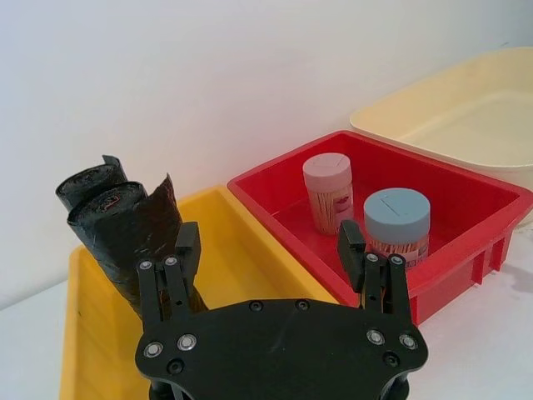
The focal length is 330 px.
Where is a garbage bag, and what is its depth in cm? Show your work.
Position in the image: (121, 226)
Endpoints: (93, 255), (174, 195)
Size in pixels = √((174 - 93)² + (255 - 195)²) = 101 px
Real size ≈ 6.1 cm
Distance from the camera = focal length · real size / size in pixels = 330 · 6.1 / 101 = 19.9 cm
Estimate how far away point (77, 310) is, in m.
0.266
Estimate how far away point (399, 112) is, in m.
0.502
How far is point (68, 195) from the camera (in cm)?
22.7
